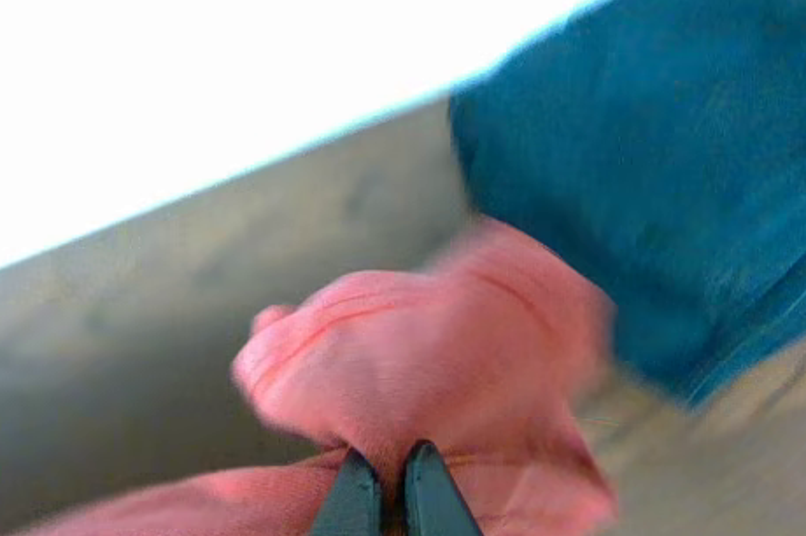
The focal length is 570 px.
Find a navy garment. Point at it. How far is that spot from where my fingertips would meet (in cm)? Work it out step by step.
Where the fingertips would meet: pixel (387, 489), depth: about 9.5 cm
Navy garment: pixel (692, 141), depth: about 33.9 cm
Ahead = object depth - fingertip depth = 33.9 - 9.5 = 24.4 cm
Right of the fingertips: about 18.3 cm
Down from the fingertips: about -11.9 cm
Total distance = sqrt(ahead^2 + right^2 + down^2) = sqrt(24.4^2 + 18.3^2 + (-11.9)^2) = 32.7 cm
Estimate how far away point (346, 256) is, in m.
0.46
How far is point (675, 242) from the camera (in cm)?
30.8
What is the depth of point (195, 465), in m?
0.41
